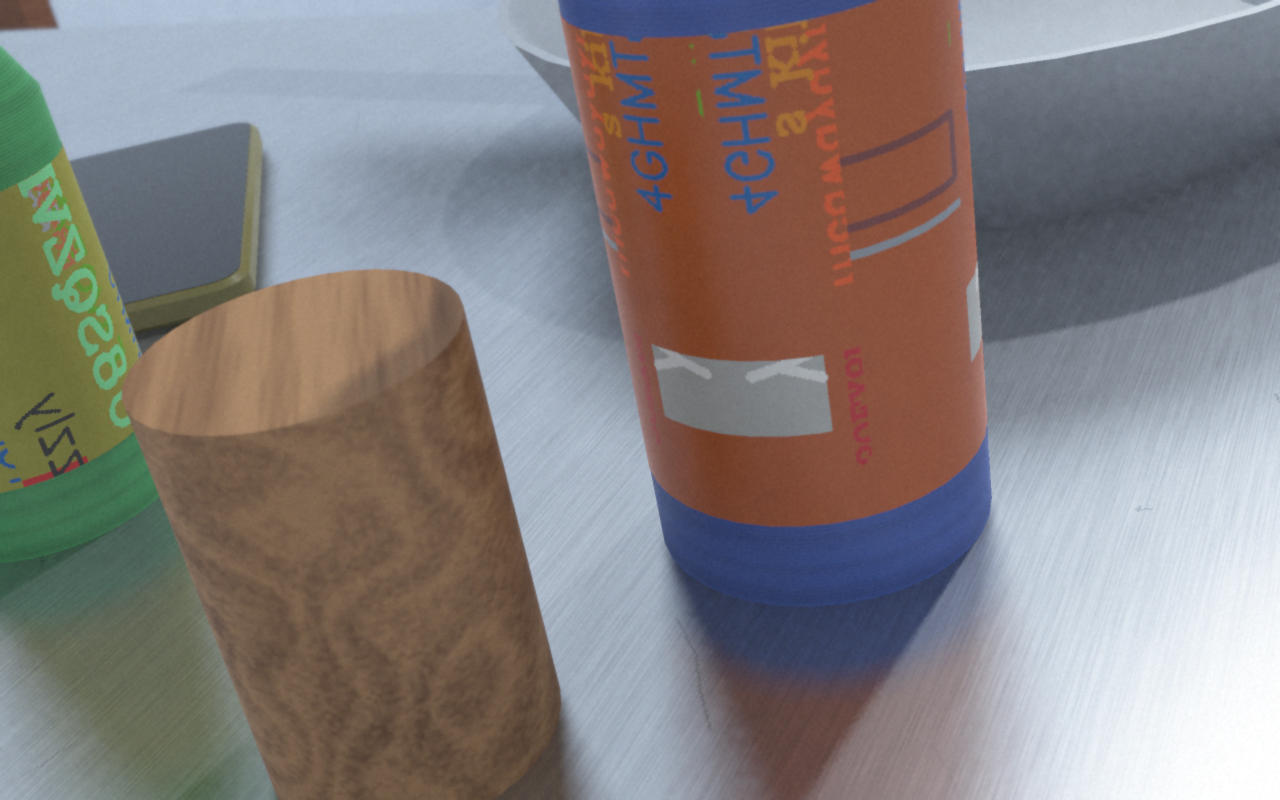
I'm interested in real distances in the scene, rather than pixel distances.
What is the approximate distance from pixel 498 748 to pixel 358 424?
0.178ft

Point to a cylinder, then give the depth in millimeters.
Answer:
(352, 536), 176 millimeters

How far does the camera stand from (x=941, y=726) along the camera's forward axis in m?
0.199

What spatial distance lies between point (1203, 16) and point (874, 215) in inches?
10.79

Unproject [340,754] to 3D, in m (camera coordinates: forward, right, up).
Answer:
(0.192, -0.039, -0.046)

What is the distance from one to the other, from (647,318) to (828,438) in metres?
0.031

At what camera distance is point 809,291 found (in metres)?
0.199

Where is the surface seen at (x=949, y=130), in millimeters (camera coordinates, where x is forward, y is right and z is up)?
(201, 42, 37)

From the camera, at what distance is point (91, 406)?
0.897 ft

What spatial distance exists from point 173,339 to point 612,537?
0.086 m

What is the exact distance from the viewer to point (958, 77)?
20.2 cm

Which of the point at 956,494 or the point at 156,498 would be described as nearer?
the point at 956,494

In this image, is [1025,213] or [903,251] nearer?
[903,251]

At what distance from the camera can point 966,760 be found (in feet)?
0.632

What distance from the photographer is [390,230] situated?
395 millimetres

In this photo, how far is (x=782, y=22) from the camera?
182 mm

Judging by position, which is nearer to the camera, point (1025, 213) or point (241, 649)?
point (241, 649)

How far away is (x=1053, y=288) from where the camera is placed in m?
0.302
